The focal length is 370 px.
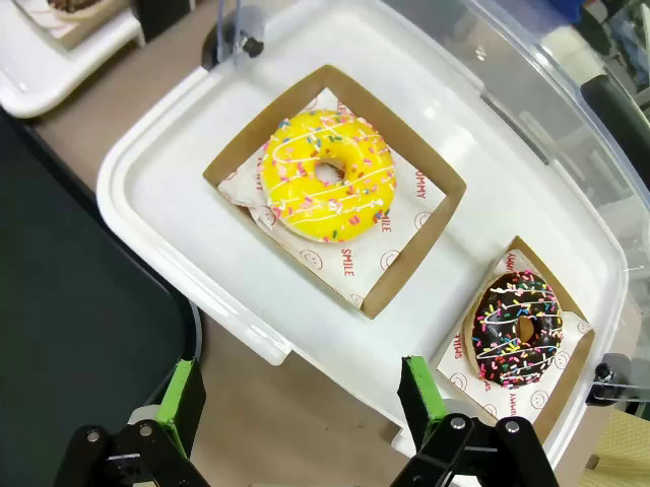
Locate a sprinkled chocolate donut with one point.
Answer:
[518, 326]

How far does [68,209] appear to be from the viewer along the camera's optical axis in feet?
0.727

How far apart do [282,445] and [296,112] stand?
0.244 meters

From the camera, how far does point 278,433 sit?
0.234 metres

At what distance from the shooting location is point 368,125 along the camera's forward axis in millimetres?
244

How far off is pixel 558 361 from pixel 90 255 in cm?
40.0

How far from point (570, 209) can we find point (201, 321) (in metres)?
0.362

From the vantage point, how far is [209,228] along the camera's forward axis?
0.789 ft

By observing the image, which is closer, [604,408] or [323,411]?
[323,411]

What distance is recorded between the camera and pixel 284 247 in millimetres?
238

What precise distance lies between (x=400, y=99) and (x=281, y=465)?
12.16 inches

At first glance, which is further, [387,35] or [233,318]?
[387,35]

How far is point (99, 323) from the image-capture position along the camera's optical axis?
0.711 feet

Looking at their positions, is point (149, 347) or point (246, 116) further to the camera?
point (246, 116)

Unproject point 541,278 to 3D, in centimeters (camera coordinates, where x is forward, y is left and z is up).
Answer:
(26.2, -17.6, -2.2)

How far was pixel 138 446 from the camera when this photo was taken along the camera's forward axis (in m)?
0.078

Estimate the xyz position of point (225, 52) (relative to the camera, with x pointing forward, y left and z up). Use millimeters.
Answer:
(220, 68, 136)

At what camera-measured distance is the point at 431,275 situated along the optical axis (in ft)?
0.905
